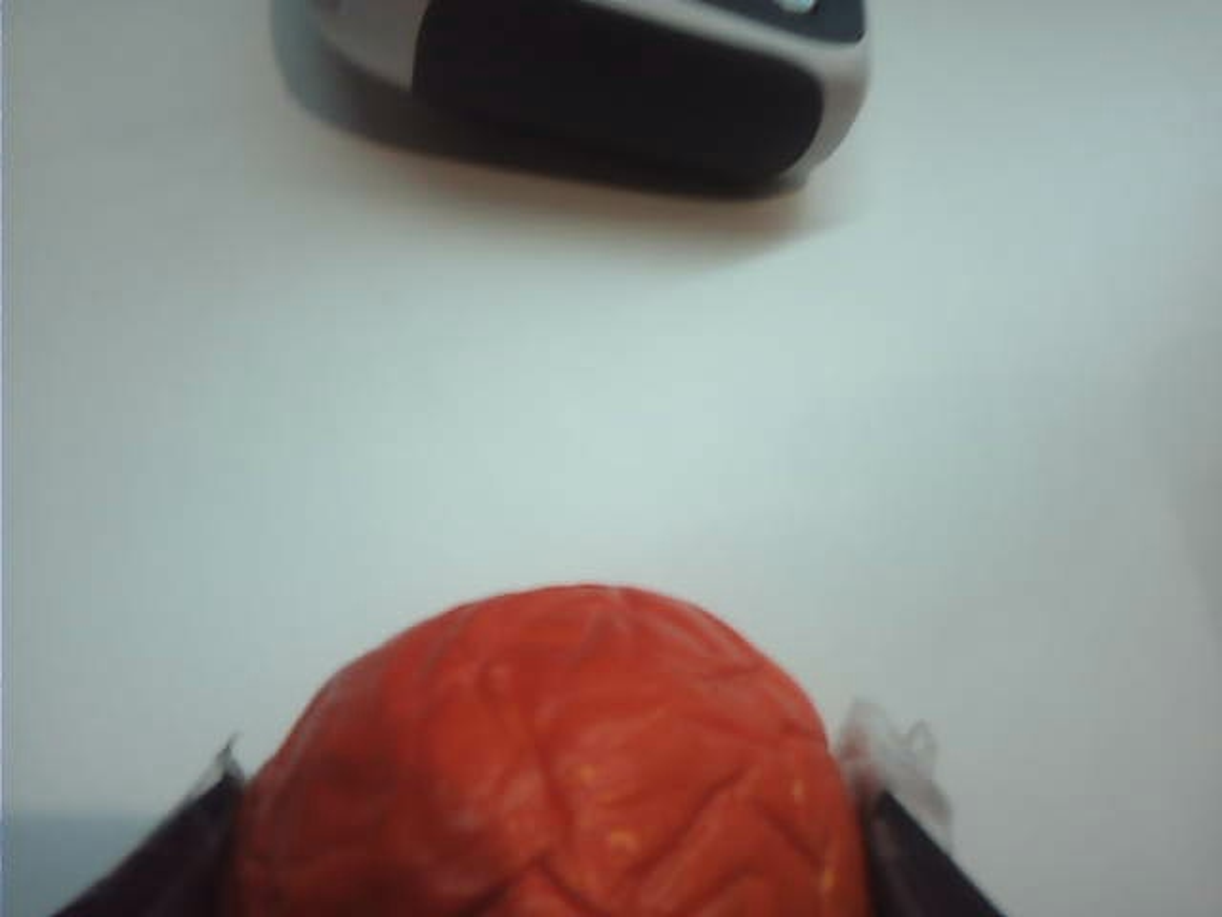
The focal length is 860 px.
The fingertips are 64mm off the table.
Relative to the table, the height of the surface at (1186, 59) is 0mm.
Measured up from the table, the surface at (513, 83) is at 27mm.
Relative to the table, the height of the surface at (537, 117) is 18mm.
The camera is 165mm above the table.
